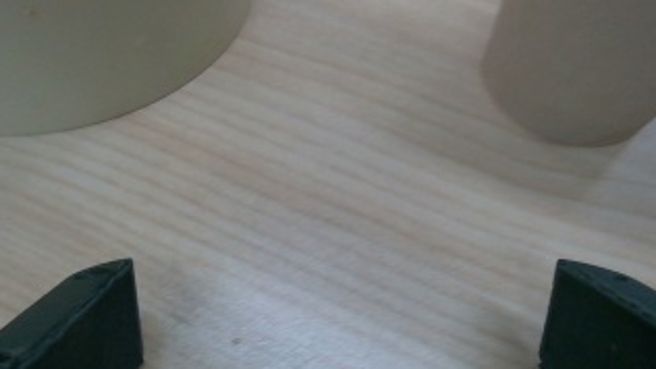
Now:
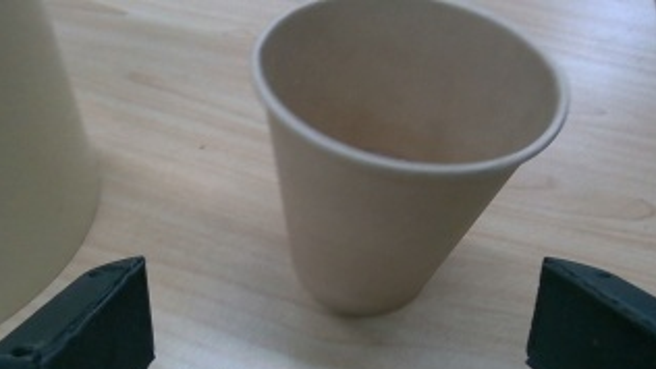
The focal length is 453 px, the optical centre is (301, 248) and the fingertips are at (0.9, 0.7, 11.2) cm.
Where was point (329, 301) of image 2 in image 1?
[530, 124]
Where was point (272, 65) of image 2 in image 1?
out of view
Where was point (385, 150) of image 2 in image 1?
out of view
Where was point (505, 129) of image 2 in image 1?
out of view
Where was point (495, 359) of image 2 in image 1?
out of view
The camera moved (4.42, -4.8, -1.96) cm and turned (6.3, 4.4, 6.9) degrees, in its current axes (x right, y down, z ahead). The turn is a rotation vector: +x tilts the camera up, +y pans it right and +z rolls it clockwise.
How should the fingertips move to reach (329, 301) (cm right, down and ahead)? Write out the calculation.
Same point in image 1: (530, 124)
Lens distortion: small
Corrected for the turn = (530, 124) rotated by (-6.3, -4.4, -6.9) degrees = (470, 156)
Shift in y = 156 - 301 = -145 px
Pixels from centre = 156 - 248 = -92 px
Depth = (focal length * move down - pixels from centre * move ahead) / shift = (453 * (-4.8) - (-92) * (-1.96)) / (-145) = (-2174.4 - 180.32) / (-145) = -2354.72 / (-145) = 16.2 cm
Right of the camera = (x - centre x) * depth / focal length = (329 - 301) * 16.2 / 453 = 1.0 cm
Down from the camera = (y - centre y) * depth / focal length = (301 - 248) * 16.2 / 453 = 1.9 cm
From the fingertips = (right, down, depth) - fingertips = (1.0, 1.9, 16.2) - (0.9, 0.7, 11.2) = (0.1, 1.2, 5.0) cm
Between the fingers? no
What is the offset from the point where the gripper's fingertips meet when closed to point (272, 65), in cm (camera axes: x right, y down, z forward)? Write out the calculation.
Same point in image 1: out of view, so can't triangulate
Depth ~ 11.9 cm
Right of the camera = (x - centre x) * depth / focal length = (272 - 301) * 11.9 / 453 = -0.8 cm
Down from the camera = (y - centre y) * depth / focal length = (65 - 248) * 11.9 / 453 = -4.8 cm
From the fingertips = (right, down, depth) - fingertips = (-0.8, -4.8, 11.9) - (0.9, 0.7, 11.2) = (-1.7, -5.5, 0.7) cm
Between the fingers? no
